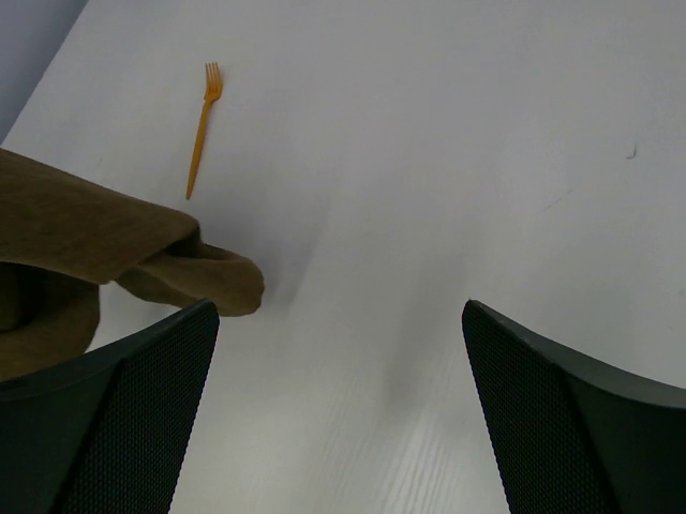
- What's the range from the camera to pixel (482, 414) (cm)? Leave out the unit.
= 31.8
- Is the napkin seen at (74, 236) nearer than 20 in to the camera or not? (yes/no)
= yes
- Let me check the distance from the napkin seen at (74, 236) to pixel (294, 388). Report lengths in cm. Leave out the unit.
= 22.0
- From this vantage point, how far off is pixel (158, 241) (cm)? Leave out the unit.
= 25.2
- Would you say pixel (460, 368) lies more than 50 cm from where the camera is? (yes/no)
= no
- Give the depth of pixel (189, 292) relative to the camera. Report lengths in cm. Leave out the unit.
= 29.1
